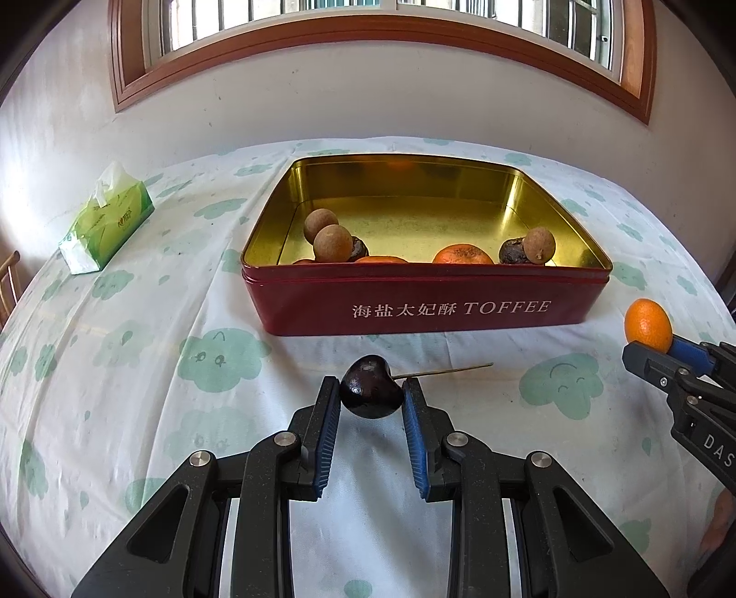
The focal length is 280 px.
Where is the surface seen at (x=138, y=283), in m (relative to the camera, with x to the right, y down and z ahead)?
(-0.218, -0.027, 0.201)

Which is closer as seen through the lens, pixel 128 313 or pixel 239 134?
pixel 128 313

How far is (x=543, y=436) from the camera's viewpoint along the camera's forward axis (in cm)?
11.9

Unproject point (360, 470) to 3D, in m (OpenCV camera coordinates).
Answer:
(-0.004, 0.072, 0.113)

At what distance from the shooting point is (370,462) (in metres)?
0.116

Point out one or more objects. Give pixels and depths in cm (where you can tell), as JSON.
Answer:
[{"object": "cloud-printed tablecloth", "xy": [115, 368]}, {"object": "green tissue pack", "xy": [108, 223]}, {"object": "thin stem", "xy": [444, 371], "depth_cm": 14.8}, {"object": "dark cherry", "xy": [370, 394], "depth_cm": 10.9}, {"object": "red toffee tin", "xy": [428, 308], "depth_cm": 15.0}]

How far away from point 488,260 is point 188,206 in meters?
0.358

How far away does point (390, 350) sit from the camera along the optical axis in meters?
0.158

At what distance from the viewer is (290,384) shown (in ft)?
0.469

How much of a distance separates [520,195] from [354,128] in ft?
1.489

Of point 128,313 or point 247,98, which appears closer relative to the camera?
point 128,313

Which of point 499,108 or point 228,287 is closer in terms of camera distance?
point 228,287

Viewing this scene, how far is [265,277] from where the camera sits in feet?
0.435

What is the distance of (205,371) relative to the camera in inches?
5.74

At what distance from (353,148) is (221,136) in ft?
1.323

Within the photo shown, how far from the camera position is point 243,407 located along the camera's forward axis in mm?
133

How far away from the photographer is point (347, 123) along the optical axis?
0.534 metres

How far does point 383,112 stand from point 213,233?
0.489 m
